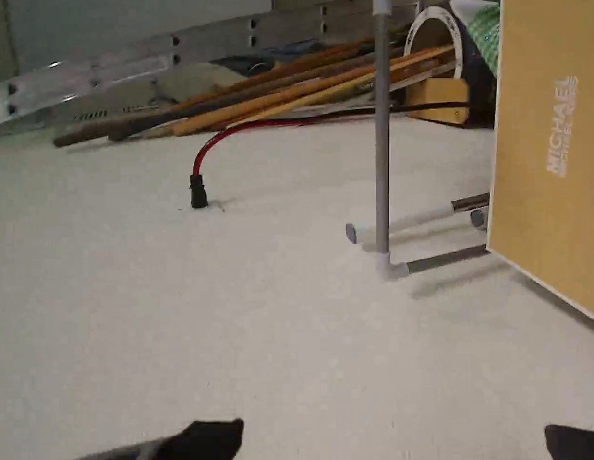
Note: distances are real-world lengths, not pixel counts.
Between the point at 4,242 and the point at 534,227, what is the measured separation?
726 millimetres

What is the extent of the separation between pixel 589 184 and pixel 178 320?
393 millimetres

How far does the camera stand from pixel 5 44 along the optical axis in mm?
3455

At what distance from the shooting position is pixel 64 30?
3.54 meters

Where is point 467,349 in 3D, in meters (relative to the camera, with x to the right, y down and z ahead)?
(0.147, 0.102, 0.383)

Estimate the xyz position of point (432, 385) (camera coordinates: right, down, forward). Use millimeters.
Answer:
(104, 121, 344)

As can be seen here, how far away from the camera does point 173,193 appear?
86.0 centimetres

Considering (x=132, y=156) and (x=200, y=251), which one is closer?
(x=200, y=251)

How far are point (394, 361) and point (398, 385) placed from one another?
0.03 m

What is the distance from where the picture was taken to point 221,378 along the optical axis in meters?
0.39

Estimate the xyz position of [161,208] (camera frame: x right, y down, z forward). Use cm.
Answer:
(-21.7, -3.6, 79.0)

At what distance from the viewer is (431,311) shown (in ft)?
1.46

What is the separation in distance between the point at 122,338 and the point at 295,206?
36.4 cm

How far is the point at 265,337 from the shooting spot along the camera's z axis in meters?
0.43

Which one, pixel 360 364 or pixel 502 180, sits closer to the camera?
pixel 360 364

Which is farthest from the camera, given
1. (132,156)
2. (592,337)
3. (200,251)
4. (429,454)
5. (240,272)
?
(132,156)

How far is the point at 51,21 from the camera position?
349.3 cm

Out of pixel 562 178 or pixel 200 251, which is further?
pixel 200 251

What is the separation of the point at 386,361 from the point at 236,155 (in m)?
0.78

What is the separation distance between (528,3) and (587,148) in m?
0.13

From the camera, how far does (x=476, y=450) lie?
280 mm

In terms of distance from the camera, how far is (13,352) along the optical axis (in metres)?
0.45

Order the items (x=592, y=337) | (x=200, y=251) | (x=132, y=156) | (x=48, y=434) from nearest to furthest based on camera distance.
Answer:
(x=48, y=434) → (x=592, y=337) → (x=200, y=251) → (x=132, y=156)
